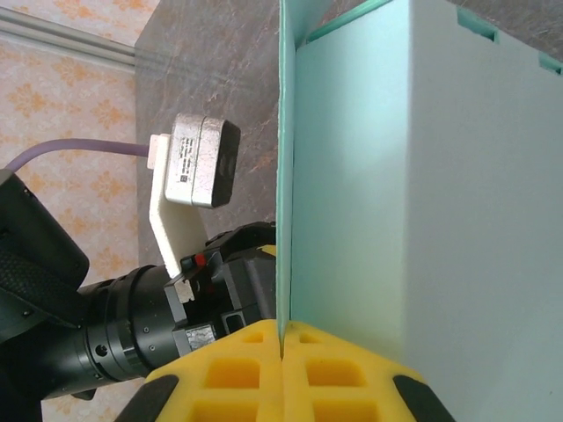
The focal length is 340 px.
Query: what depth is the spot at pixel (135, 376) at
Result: 175 mm.
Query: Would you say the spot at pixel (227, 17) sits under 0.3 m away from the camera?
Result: No.
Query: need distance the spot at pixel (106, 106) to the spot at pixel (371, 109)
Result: 697 mm.
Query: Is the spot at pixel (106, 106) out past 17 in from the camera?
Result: Yes.
